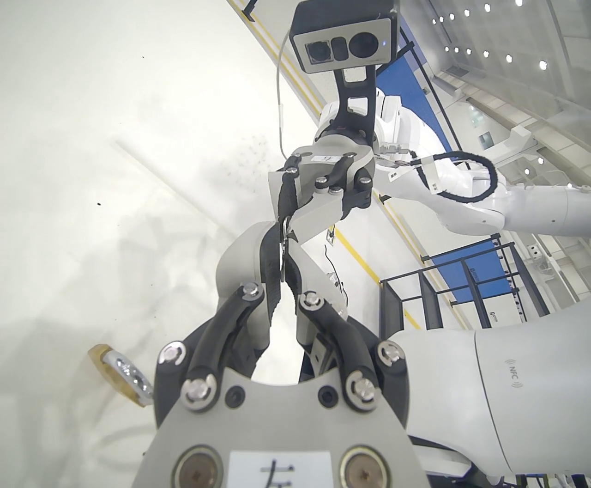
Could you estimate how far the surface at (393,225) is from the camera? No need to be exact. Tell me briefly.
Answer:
Depth: 370 cm.
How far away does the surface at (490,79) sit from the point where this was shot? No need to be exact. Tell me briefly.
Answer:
436 cm, roughly.
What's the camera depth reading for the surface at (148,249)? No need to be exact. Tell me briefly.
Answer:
That's 19 cm.
